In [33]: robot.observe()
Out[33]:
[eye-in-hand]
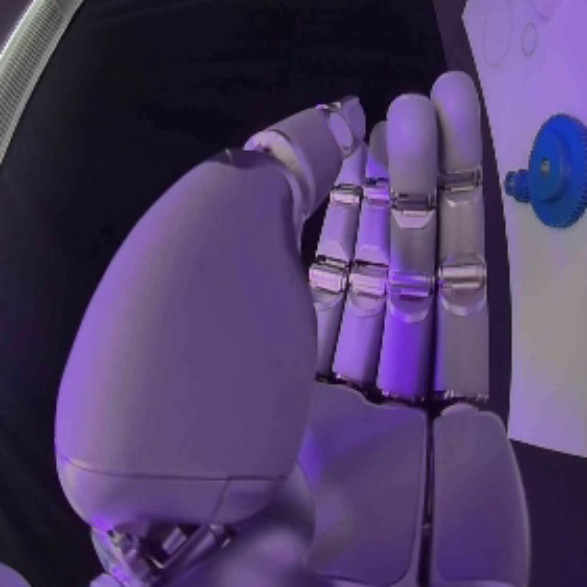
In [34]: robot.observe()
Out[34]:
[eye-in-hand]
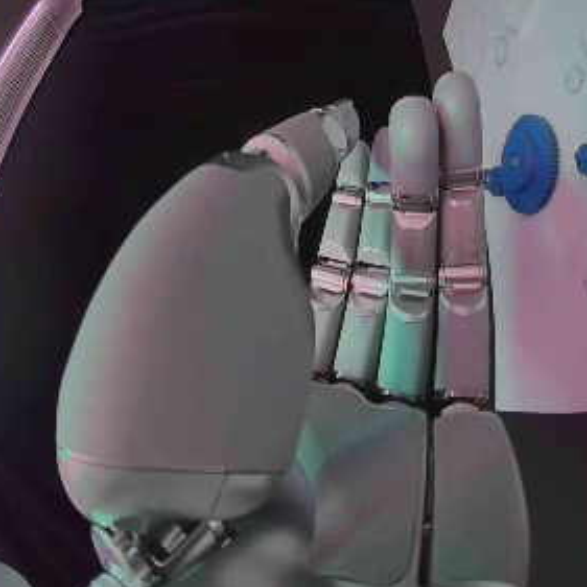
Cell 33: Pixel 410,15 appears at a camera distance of 61.0 cm.
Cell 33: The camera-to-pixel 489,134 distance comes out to 24.2 cm.
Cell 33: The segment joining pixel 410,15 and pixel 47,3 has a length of 153.5 cm.
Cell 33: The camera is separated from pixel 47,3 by 68.7 cm.
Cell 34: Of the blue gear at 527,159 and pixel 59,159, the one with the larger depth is pixel 59,159.
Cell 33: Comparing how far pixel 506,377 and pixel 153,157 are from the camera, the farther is pixel 153,157.
